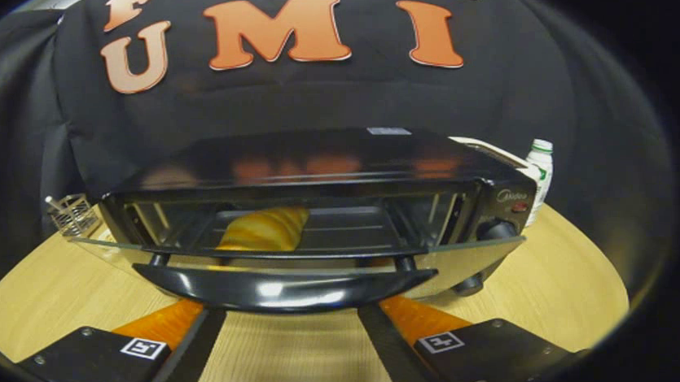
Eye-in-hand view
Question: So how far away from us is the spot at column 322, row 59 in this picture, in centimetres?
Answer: 62.9 cm

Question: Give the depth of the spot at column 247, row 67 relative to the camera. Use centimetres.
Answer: 62.1 cm

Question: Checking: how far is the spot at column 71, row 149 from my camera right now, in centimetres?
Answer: 60.6 cm

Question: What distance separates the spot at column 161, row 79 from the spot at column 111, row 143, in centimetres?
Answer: 36.0 cm

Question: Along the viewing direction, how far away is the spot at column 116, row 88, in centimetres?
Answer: 58.6 cm

